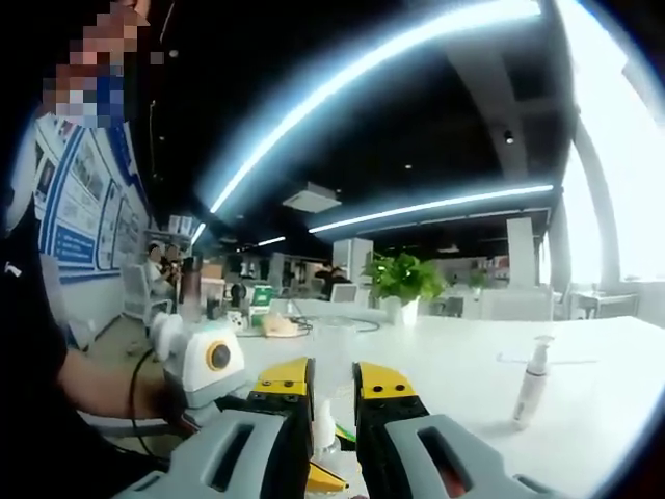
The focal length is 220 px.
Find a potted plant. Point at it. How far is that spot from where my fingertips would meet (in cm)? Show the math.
Where the fingertips would meet: pixel (360, 347), depth ≈ 12.8 cm
Potted plant: pixel (402, 280), depth ≈ 87.8 cm
Forward = object depth - fingertip depth = 87.8 - 12.8 = 75.0 cm
Right of the fingertips ≈ 23.4 cm
Down from the fingertips ≈ 3.8 cm
Distance = sqrt(forward^2 + right^2 + down^2) = sqrt(75.0^2 + 23.4^2 + 3.8^2) = 78.7 cm
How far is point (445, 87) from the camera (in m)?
1.60
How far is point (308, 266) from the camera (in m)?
5.84
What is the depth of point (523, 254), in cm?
383.5
